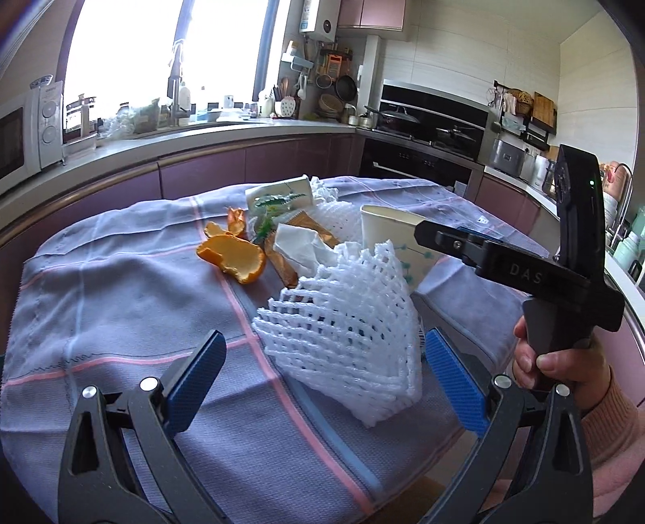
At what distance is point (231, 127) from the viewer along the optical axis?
74.3 centimetres

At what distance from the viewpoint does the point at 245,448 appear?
0.107 m

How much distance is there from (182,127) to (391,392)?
1313 millimetres

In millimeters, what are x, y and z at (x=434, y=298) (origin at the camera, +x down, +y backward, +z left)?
(41, -249, -118)

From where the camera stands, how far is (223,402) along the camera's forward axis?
0.131 meters

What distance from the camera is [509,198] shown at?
1303 mm

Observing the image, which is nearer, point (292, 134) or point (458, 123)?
point (292, 134)

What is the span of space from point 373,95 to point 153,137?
6.094 feet

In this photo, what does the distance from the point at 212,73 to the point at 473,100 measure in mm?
2006

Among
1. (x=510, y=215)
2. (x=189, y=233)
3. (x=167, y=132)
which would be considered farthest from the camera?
(x=510, y=215)

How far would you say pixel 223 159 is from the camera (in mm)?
749

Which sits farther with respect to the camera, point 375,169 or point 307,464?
point 375,169

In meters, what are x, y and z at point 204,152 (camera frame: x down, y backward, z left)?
(-0.342, -0.667, 0.380)

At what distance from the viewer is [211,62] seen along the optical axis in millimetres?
1053

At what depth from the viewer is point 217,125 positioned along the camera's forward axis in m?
1.105

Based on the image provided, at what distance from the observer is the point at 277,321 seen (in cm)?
14.8

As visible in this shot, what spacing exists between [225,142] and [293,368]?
80.9 cm

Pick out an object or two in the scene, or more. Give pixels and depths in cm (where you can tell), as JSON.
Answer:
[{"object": "cloth-covered worktop", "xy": [120, 306], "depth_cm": 17.1}, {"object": "tipped paper cup", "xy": [281, 193]}]
